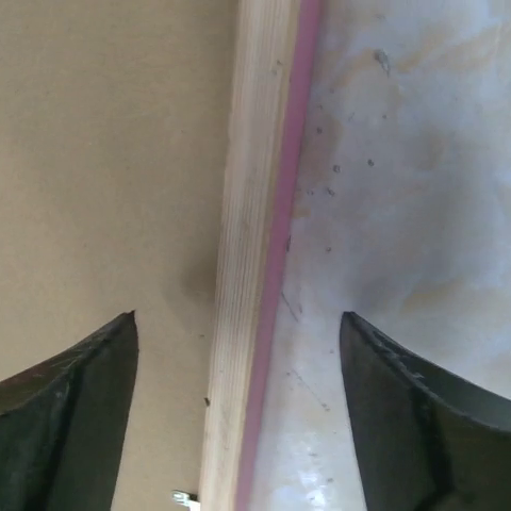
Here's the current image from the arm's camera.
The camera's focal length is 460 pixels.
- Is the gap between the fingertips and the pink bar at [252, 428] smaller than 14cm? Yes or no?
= yes
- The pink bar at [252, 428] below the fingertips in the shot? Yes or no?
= yes
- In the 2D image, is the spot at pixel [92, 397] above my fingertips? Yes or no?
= no
